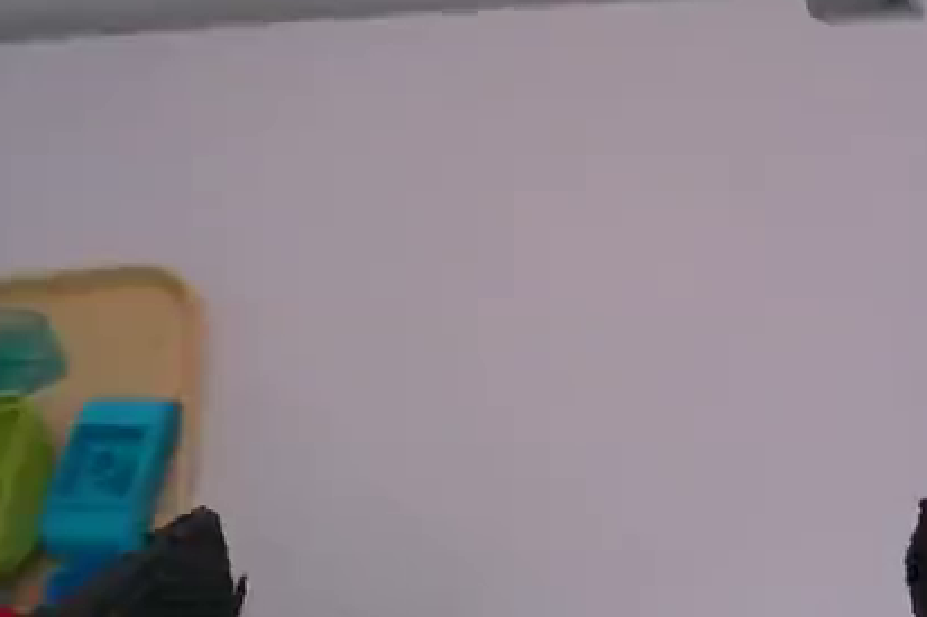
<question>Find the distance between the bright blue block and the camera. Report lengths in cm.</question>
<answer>32.3 cm</answer>
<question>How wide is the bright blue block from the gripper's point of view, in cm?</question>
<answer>3.8 cm</answer>
